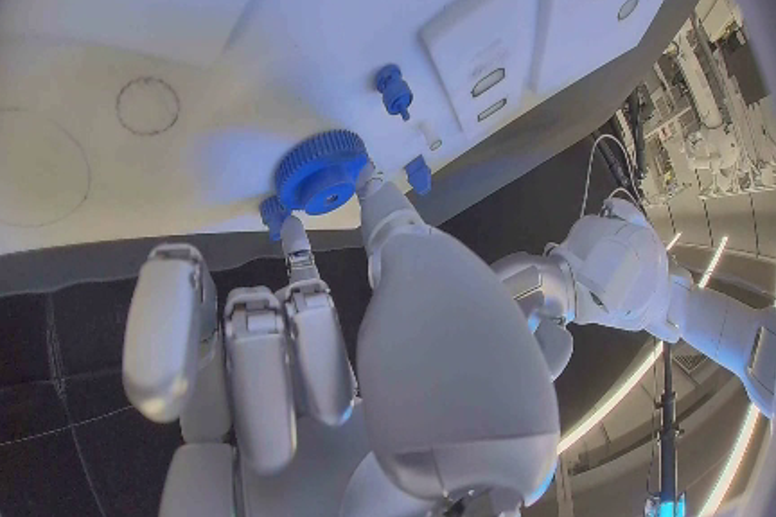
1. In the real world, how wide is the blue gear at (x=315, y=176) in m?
0.056 metres
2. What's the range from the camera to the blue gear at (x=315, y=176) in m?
0.132 metres
